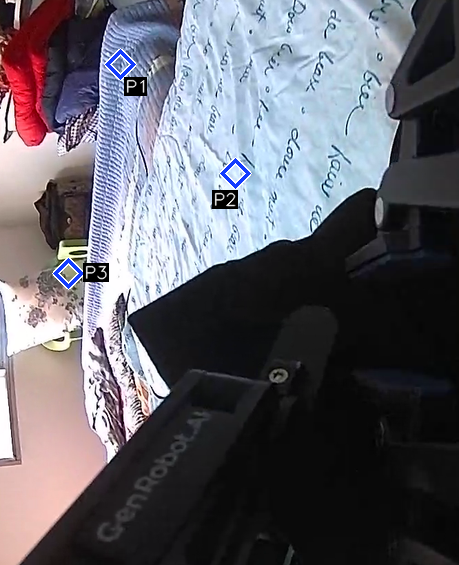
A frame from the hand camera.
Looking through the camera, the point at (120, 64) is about 120 cm away.
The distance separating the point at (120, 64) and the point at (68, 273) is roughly 159 cm.
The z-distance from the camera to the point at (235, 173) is 55 cm.
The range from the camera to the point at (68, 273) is 260 cm.
